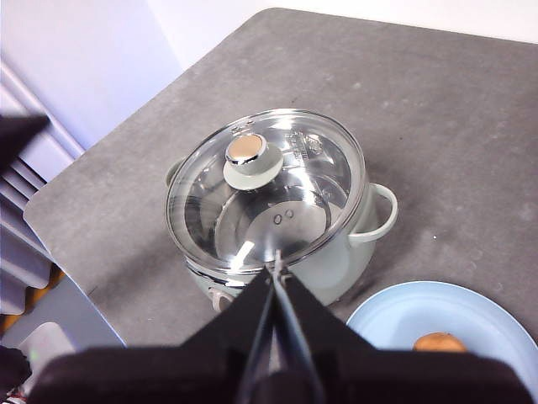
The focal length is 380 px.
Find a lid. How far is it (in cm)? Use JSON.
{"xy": [301, 172], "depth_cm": 51.9}
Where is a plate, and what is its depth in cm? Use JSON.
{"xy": [404, 311], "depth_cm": 43.1}
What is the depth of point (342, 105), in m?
0.689
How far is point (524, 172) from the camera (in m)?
0.505
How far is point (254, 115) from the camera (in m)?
0.488
